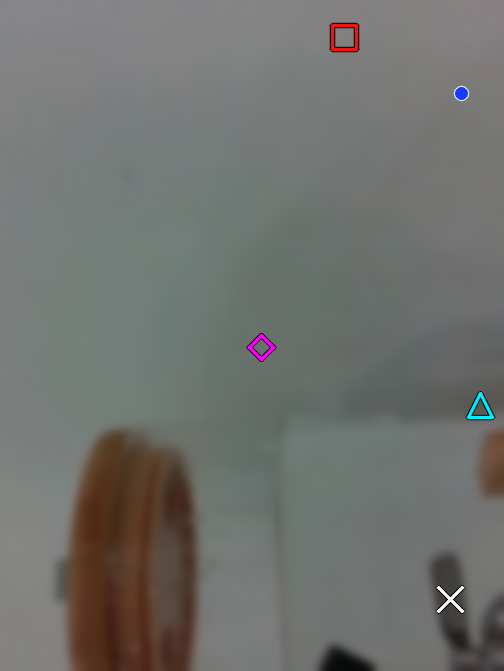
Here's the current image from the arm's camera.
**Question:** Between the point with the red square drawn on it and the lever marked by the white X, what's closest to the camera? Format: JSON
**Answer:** {"estimate": "lever marked by the white X"}

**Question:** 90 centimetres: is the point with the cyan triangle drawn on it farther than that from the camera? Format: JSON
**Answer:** {"estimate": false}

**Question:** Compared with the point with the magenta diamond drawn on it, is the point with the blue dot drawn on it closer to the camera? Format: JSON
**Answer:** {"estimate": true}

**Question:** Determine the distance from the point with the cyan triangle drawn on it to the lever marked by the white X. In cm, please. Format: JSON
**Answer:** {"estimate_cm": 23.2}

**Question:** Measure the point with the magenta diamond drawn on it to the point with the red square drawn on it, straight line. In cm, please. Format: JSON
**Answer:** {"estimate_cm": 18.5}

